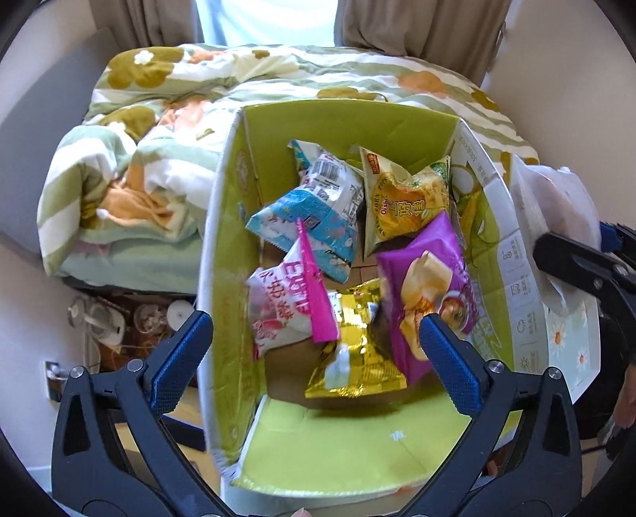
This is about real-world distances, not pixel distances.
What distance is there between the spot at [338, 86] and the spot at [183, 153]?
694 millimetres

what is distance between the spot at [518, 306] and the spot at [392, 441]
170 millimetres

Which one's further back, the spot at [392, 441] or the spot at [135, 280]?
The spot at [135, 280]

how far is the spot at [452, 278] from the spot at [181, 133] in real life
818 millimetres

